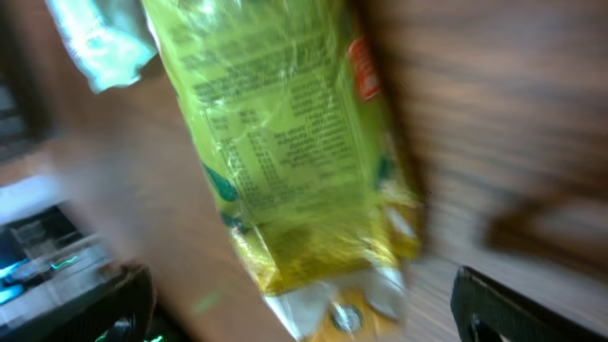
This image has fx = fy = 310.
depth of the surface at (257, 71) - 0.085 m.
direct distance the surface at (537, 312)–the surface at (450, 91) - 0.059 m.
straight-line distance the surface at (257, 71) to the surface at (400, 53) - 0.045 m.
depth to the surface at (305, 218) - 0.100 m.
d(the surface at (500, 133), the surface at (305, 218)) - 0.062 m.
viewer distance to the surface at (450, 91) - 0.091 m.
the surface at (500, 133) camera range - 0.086 m.
less depth (the surface at (537, 312) vs the surface at (339, 161)) - The surface at (537, 312).
